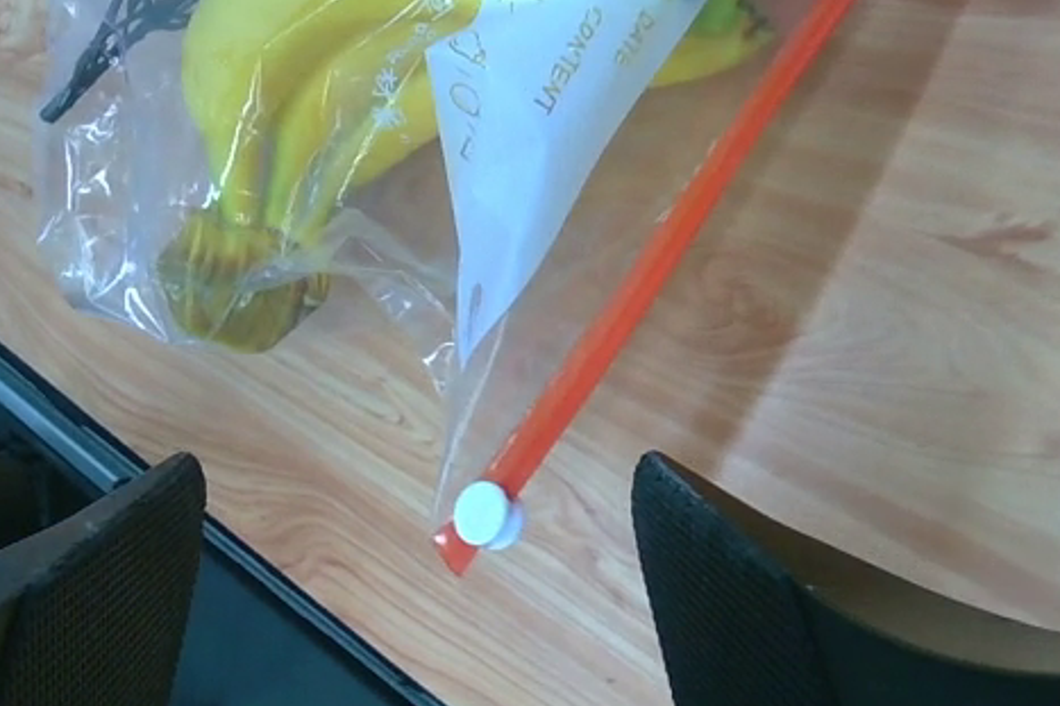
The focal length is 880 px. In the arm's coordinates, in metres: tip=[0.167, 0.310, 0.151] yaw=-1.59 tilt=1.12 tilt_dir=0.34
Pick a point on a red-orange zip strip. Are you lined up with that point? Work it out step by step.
Red-orange zip strip: at (711, 189)
Going straight down, the gripper lands at: (697, 488)
Gap right in the image ≈ 0.027 m
Gap up in the image ≈ 0.070 m
Image right, in the arm's axes = (cos(yaw), sin(yaw)) = (cos(-1.59), sin(-1.59)) = (-0.019, -1.000)
Image up, in the arm's axes = (-sin(yaw), cos(yaw)) = (1.000, -0.019)
Move = gap right × image right + gap up × image up = 0.027 × (-0.019, -1.000) + 0.070 × (1.000, -0.019) = (0.069, -0.028) m
Target = tip + move = (0.167, 0.310) + (0.069, -0.028) = (0.236, 0.282) m
Distance to move = √(0.069² + (-0.028)²) = 0.074 m
Lined up (within 0.02 m)? 0.074 ≥ 0.02, so no
